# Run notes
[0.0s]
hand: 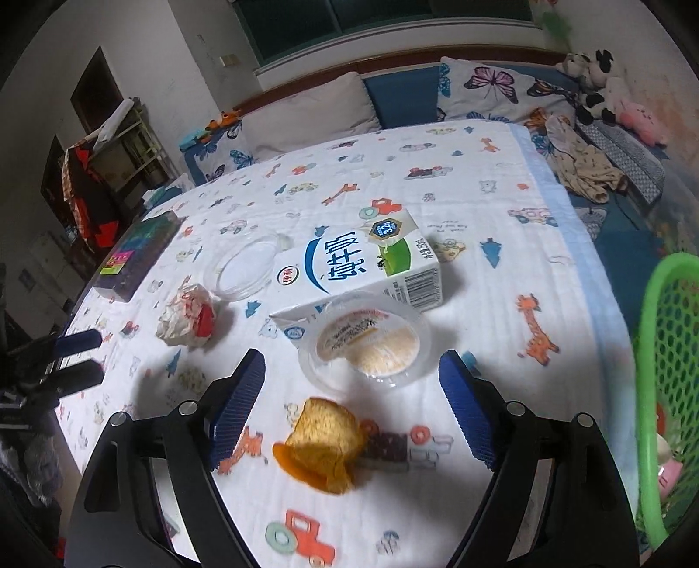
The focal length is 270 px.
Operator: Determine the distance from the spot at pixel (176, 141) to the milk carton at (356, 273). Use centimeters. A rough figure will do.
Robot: The straight-line distance between the spot at pixel (176, 141) and the milk carton at (356, 273) is 202 centimetres.
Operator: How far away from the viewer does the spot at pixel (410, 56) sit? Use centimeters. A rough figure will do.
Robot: Along the camera's viewing axis, the spot at pixel (410, 56) is 98 centimetres out.
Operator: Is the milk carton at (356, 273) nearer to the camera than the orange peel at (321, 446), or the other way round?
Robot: Of the orange peel at (321, 446) and the milk carton at (356, 273), the shallower in depth is the orange peel.
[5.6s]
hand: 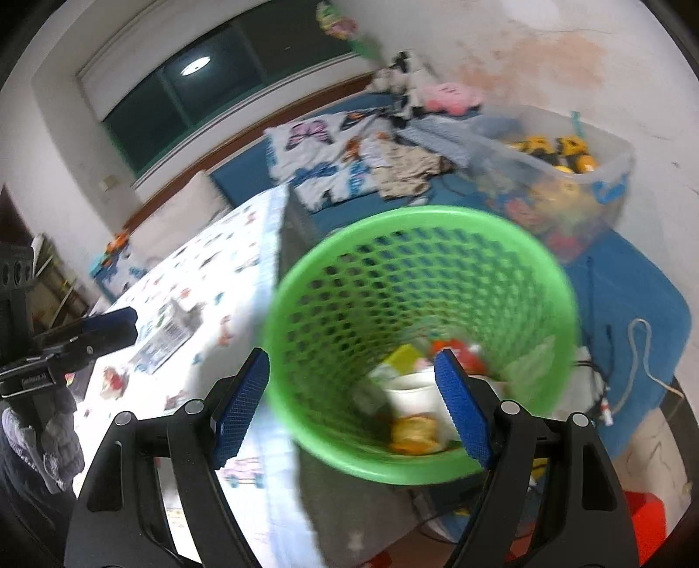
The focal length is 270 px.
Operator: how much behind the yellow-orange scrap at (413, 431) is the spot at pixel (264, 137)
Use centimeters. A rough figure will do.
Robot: The difference in camera distance, the spot at pixel (264, 137) minus the yellow-orange scrap at (413, 431), is 89 centimetres.
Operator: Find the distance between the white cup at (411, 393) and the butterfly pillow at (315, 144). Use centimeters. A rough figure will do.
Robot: The segment joining the white cup at (411, 393) and the butterfly pillow at (315, 144) has a length of 111 centimetres.
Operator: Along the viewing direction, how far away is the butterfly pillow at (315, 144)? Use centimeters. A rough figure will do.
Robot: The camera sees the butterfly pillow at (315, 144) at a depth of 107 centimetres.
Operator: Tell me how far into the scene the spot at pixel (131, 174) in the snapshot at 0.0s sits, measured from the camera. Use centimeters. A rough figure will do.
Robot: Seen from the camera, the spot at pixel (131, 174) in the snapshot at 0.0s lies at a depth of 144 centimetres.
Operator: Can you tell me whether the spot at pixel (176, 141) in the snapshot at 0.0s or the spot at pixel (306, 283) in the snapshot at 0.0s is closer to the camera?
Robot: Comparing how far the spot at pixel (176, 141) in the snapshot at 0.0s and the spot at pixel (306, 283) in the snapshot at 0.0s are from the camera, the nearer is the spot at pixel (306, 283) in the snapshot at 0.0s.
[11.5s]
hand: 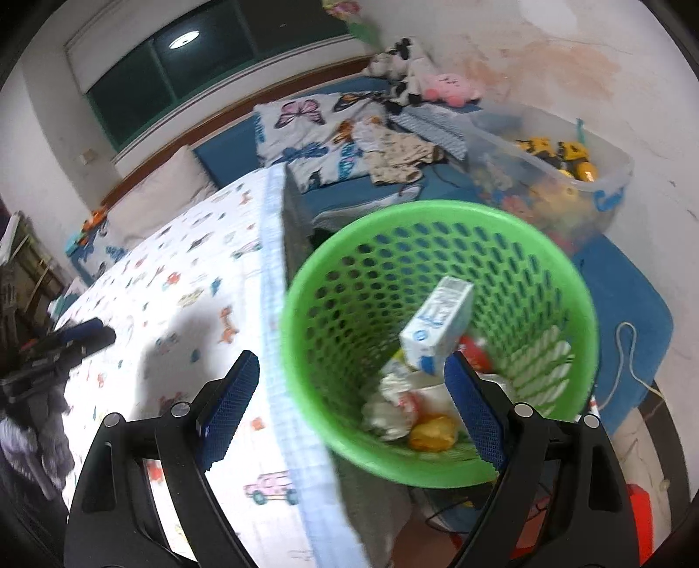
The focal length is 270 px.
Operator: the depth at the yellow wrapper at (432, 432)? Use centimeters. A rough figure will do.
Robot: The depth of the yellow wrapper at (432, 432) is 23 centimetres.
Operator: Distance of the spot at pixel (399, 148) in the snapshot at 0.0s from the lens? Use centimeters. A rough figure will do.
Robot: From the lens, the spot at pixel (399, 148) in the snapshot at 0.0s is about 36 centimetres away.
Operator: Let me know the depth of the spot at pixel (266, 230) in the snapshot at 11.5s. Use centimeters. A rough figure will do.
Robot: From the lens, the spot at pixel (266, 230) in the snapshot at 11.5s is about 35 centimetres away.
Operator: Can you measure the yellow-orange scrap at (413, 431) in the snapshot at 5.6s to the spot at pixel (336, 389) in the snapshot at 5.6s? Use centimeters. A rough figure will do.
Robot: Measured in 3D, the distance from the yellow-orange scrap at (413, 431) in the snapshot at 5.6s to the spot at pixel (336, 389) in the snapshot at 5.6s is 11 centimetres.
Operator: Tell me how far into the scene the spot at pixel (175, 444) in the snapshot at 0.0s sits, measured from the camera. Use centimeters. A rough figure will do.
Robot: The spot at pixel (175, 444) in the snapshot at 0.0s is at a depth of 5 centimetres.
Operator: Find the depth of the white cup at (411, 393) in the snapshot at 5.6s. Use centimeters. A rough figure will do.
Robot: The white cup at (411, 393) in the snapshot at 5.6s appears at a camera distance of 25 centimetres.
